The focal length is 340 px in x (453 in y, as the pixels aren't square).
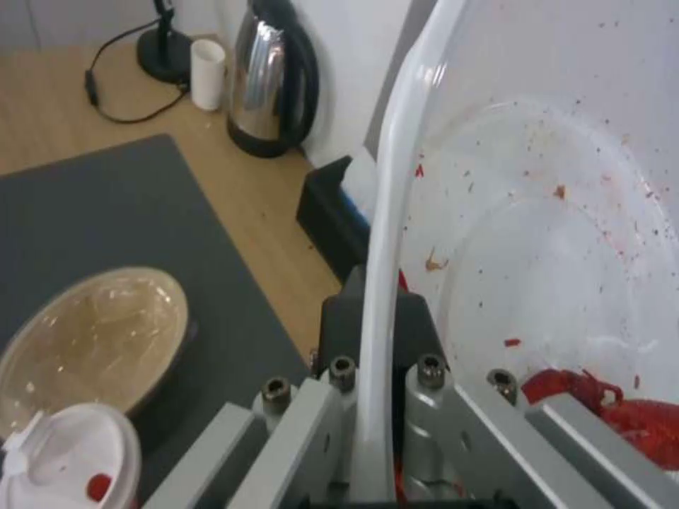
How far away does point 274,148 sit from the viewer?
77.5cm

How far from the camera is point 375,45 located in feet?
2.071

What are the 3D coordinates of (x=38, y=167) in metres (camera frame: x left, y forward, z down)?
(0.503, 0.566, -0.109)

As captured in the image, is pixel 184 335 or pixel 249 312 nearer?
pixel 184 335

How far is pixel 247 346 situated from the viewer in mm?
554

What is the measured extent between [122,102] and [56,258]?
311 millimetres

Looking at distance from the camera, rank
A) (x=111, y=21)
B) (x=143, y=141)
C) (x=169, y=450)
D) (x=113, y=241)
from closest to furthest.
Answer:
(x=169, y=450) → (x=113, y=241) → (x=143, y=141) → (x=111, y=21)

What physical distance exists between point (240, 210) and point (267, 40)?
0.248m

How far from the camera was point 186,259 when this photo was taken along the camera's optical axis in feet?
1.923

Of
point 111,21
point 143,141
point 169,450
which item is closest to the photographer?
point 169,450

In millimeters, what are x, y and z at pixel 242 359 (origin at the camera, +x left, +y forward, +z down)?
(157, 542, 124)

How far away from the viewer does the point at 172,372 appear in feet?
1.618

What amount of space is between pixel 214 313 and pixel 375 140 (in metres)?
0.387

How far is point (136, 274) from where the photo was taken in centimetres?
47.8

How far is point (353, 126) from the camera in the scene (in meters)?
0.728

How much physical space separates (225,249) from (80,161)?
0.278 metres

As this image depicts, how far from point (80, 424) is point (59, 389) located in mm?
179

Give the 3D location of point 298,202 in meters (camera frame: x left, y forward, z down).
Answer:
(0.094, 0.747, -0.086)

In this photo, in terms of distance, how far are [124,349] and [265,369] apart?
197 millimetres

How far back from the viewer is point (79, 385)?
1.365ft

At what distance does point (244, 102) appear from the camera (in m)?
0.728

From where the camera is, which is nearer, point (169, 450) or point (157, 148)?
point (169, 450)
